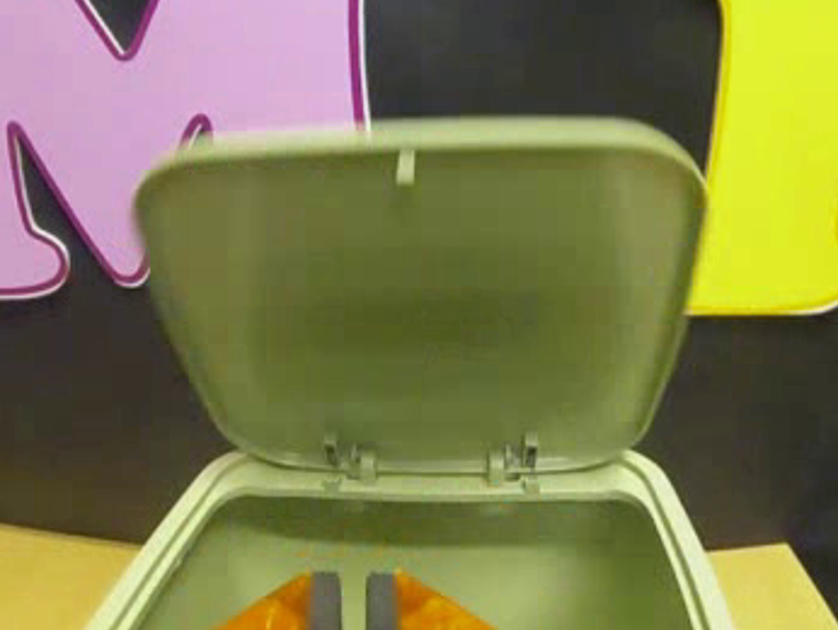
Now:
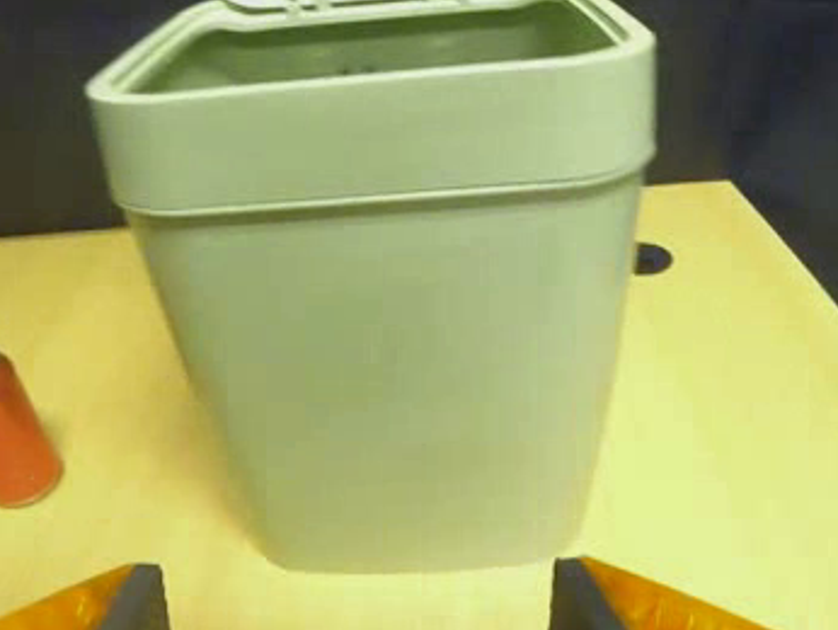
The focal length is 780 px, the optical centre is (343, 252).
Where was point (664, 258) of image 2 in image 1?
out of view
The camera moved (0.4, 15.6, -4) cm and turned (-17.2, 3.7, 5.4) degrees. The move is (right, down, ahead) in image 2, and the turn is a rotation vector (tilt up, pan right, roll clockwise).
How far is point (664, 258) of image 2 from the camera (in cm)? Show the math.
Same point in image 1: out of view, so can't triangulate
Depth ≈ 61.3 cm
